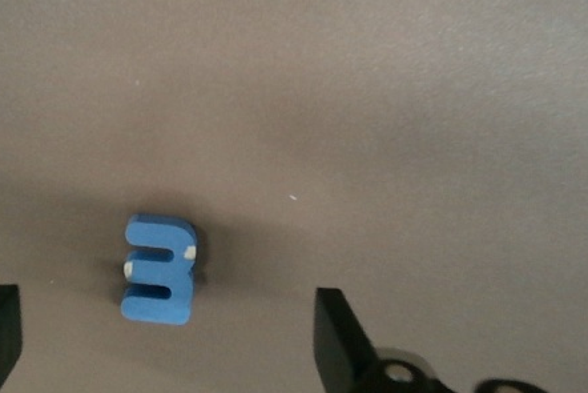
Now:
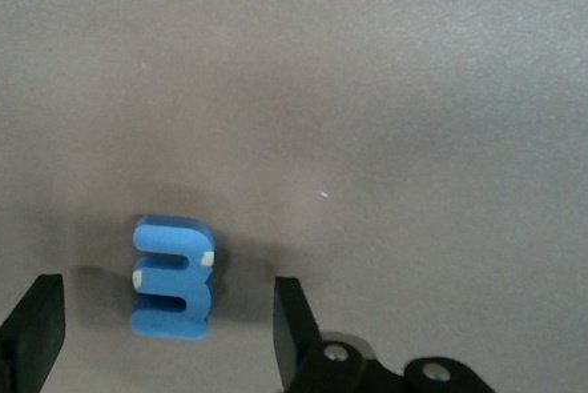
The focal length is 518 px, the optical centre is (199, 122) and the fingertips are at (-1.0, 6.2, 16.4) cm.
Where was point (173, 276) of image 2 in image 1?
[160, 267]
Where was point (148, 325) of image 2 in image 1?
[137, 311]
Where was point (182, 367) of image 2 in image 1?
[167, 348]
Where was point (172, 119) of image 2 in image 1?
[161, 129]
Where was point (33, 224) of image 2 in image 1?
[35, 220]
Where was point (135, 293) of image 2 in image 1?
[125, 282]
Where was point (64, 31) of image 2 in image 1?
[68, 50]
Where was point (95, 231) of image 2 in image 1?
[90, 225]
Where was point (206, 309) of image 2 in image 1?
[189, 297]
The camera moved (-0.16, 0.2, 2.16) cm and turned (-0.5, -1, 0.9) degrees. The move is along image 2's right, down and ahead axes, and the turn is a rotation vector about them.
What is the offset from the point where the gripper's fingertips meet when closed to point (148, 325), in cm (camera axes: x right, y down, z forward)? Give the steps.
In image 1: (137, 311)
Lens distortion: small
With the camera's turn undone = (137, 311) rotated by (0.5, 1, -0.9) degrees = (149, 306)
Shift in y = 306 - 325 = -19 px
Pixels from centre = 306 - 122 = 184 px
Depth = (focal length * move down - pixels from centre * move ahead) / shift = (518 * 0.2 - 184 * 2.16) / (-19) = (103.6 - 397.44) / (-19) = -293.84 / (-19) = 15.5 cm
Right of the camera = (x - centre x) * depth / focal length = (148 - 199) * 15.5 / 518 = -1.5 cm
Down from the camera = (y - centre y) * depth / focal length = (325 - 122) * 15.5 / 518 = 6.1 cm
Offset = (right, down, depth) - fingertips = (-1.5, 6.1, 15.5) - (-1.0, 6.2, 16.4) = (-0.5, -0.1, -0.9) cm
Between the fingers? yes
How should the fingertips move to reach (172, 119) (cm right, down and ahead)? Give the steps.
In image 1: (161, 129)
Lens distortion: small
With the camera's turn undone = (161, 129) rotated by (0.5, 1, -0.9) degrees = (170, 125)
Shift in y = 125 - 119 = 6 px, too small to triangulate
Estimated depth ≈ 14.9 cm
Right of the camera = (x - centre x) * depth / focal length = (172 - 199) * 14.9 / 518 = -0.8 cm
Down from the camera = (y - centre y) * depth / focal length = (119 - 122) * 14.9 / 518 = -0.1 cm
Offset = (right, down, depth) - fingertips = (-0.8, -0.1, 14.9) - (-1.0, 6.2, 16.4) = (0.2, -6.3, -1.5) cm
Between the fingers? no
